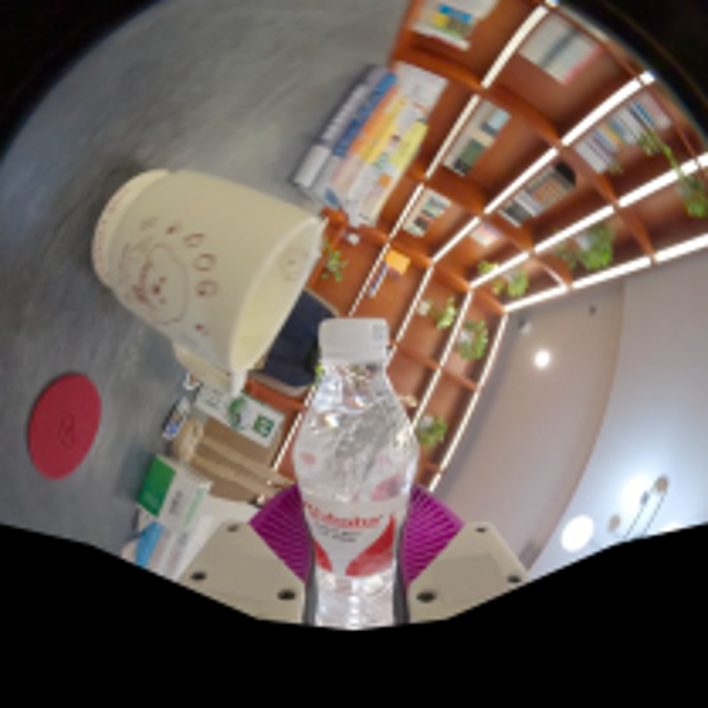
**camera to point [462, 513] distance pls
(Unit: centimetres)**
202.1 centimetres

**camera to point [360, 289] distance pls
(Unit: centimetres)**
254.7 centimetres

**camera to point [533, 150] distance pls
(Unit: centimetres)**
108.0 centimetres

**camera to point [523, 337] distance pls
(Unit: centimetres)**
239.2 centimetres

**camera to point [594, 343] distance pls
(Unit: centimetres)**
153.6 centimetres

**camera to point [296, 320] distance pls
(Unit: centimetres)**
100.2 centimetres

